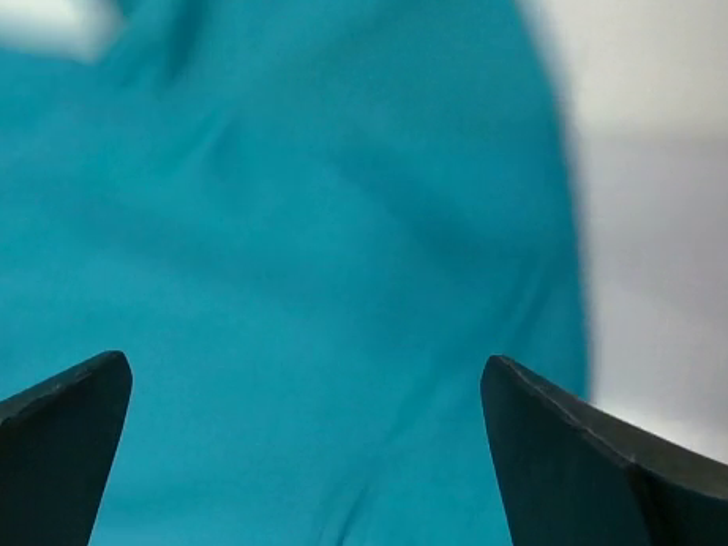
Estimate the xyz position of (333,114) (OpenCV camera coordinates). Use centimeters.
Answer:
(-1.2, -6.0, 23.6)

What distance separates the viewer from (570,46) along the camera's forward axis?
0.214m

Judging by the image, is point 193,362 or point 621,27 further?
point 193,362

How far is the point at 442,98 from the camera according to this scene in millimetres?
227

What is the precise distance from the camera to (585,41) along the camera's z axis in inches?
8.37

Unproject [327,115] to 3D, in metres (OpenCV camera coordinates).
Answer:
(-0.014, -0.059, 0.236)

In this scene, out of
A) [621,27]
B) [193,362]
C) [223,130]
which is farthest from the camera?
[193,362]

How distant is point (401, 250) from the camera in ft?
0.803

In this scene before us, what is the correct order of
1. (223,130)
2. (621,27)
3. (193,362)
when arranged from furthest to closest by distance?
(193,362) > (223,130) > (621,27)

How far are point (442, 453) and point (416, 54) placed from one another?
160 mm

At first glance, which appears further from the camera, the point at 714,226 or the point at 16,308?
the point at 16,308

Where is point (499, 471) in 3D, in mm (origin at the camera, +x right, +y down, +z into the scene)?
(30, 44, 137)

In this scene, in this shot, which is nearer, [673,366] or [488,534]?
[673,366]

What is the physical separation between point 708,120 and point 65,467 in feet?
0.702

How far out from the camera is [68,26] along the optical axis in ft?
0.827

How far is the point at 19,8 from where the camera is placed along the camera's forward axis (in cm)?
25.5

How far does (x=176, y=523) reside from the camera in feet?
0.997

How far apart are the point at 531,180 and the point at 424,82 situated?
5.2 cm

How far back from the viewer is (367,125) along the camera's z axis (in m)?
0.235

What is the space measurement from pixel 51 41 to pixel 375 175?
150 mm

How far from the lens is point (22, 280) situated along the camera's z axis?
289mm

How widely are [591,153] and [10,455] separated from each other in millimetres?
199
